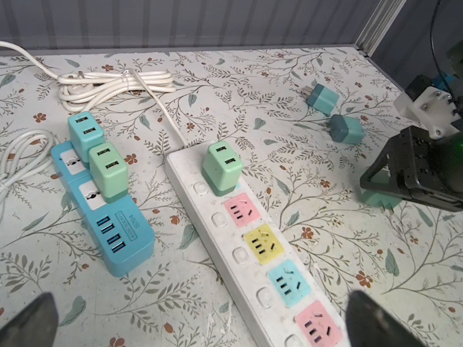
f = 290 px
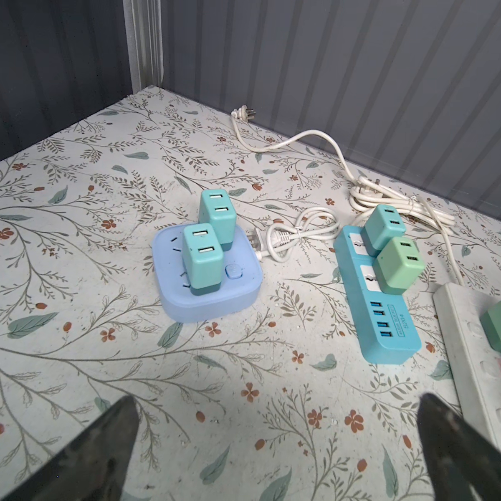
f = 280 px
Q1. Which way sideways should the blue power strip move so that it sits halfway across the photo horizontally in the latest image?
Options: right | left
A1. left

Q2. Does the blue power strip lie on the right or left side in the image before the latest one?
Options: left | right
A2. left

